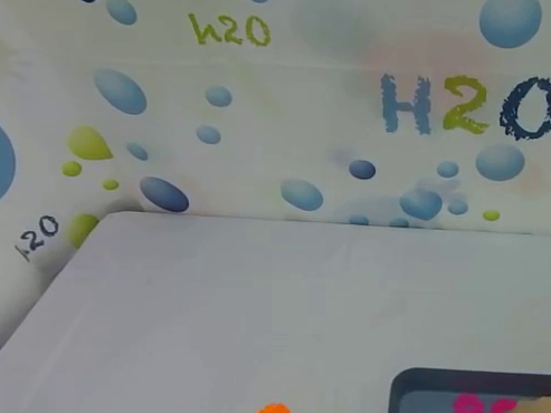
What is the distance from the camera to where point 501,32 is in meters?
0.50

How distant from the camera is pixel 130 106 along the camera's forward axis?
0.69m

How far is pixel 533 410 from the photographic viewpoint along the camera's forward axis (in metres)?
0.41

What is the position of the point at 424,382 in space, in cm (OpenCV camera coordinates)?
(14.5, 19.8, 51.4)

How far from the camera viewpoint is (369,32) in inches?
21.33

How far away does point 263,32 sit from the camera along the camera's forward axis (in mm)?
583

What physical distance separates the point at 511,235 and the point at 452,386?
277mm

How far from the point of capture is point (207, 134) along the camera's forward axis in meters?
0.70

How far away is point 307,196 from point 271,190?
0.05 metres

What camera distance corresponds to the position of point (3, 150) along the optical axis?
70.9 cm

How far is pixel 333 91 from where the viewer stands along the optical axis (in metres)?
0.61

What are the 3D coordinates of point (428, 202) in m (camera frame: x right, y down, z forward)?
(0.199, -0.009, 0.692)

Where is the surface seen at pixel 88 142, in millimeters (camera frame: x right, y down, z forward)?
(-221, -86, 771)

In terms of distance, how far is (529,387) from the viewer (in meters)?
0.51
